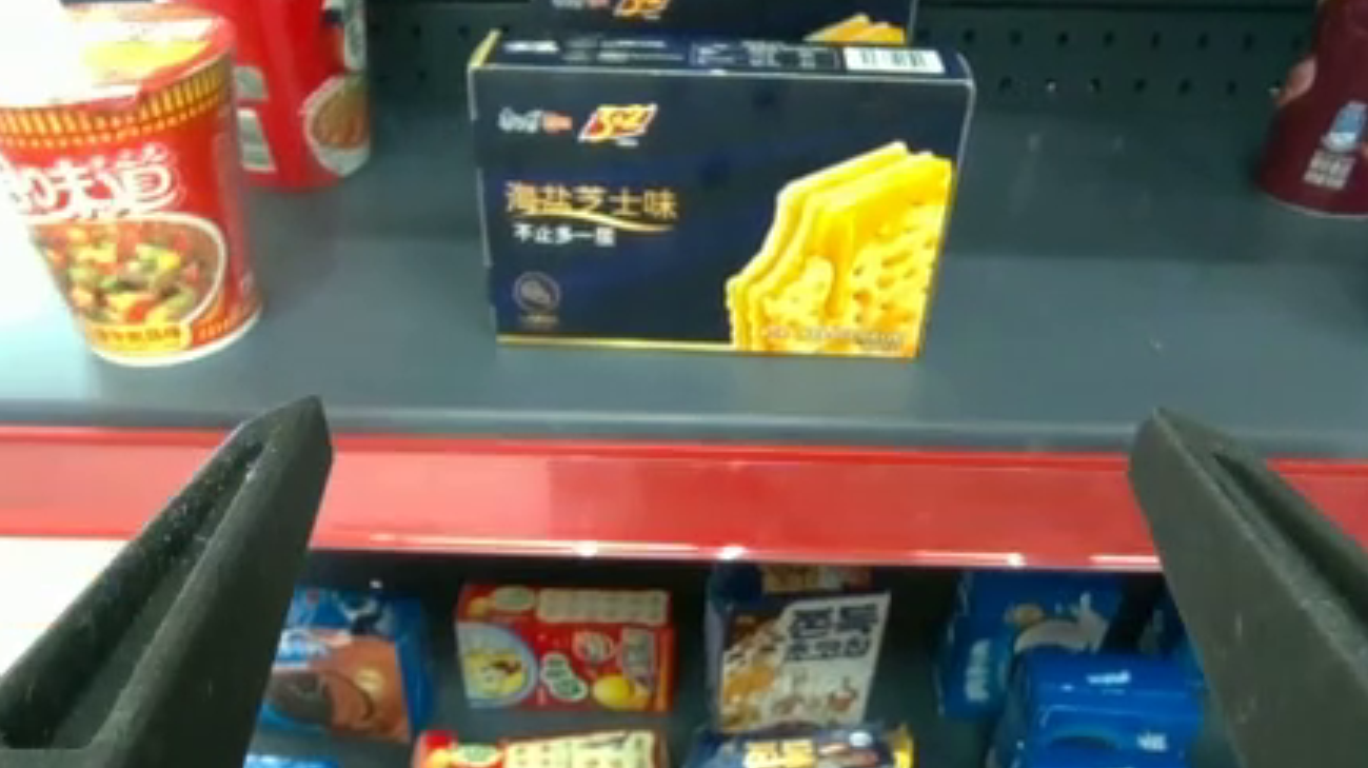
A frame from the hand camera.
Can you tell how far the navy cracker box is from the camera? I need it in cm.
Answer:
33.4 cm
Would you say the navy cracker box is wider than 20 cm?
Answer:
No
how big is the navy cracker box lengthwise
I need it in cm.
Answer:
15.5 cm
